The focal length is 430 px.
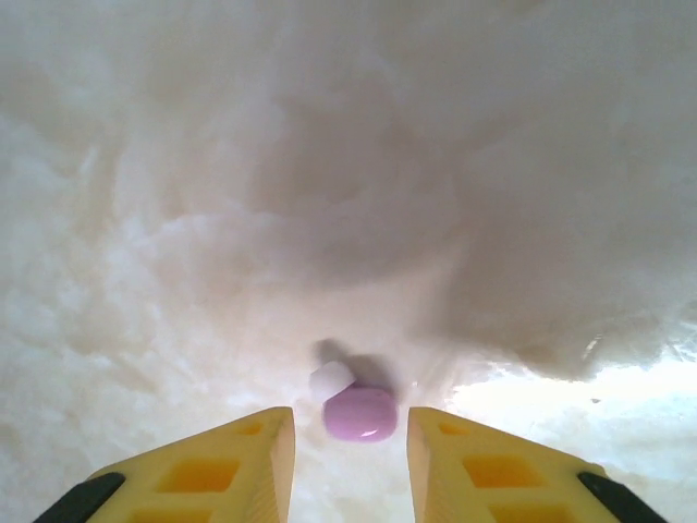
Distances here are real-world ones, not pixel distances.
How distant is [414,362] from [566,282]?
44mm

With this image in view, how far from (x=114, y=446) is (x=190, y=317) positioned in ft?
0.34

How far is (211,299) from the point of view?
0.14 meters

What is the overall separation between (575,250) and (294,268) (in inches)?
2.80

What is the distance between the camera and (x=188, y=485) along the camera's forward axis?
0.233 ft

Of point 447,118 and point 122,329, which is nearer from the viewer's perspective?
point 447,118

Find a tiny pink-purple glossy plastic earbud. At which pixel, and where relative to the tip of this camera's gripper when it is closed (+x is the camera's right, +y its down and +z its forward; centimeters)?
[359,414], offset (0.2, 0.4, 2.0)

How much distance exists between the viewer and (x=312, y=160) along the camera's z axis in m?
0.11

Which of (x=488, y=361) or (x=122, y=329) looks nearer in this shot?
(x=488, y=361)

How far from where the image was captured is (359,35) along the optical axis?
0.09m

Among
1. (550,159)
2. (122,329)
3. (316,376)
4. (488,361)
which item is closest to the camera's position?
(550,159)

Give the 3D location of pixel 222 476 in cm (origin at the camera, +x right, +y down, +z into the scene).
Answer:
(-2.1, 3.5, 7.1)

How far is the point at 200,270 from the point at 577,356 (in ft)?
0.36

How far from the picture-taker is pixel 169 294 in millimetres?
149

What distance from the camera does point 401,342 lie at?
11.6 centimetres

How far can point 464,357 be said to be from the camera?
0.358 feet

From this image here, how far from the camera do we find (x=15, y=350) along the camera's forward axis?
211 mm

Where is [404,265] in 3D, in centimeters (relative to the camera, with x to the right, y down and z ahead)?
(1.4, 0.0, 10.8)
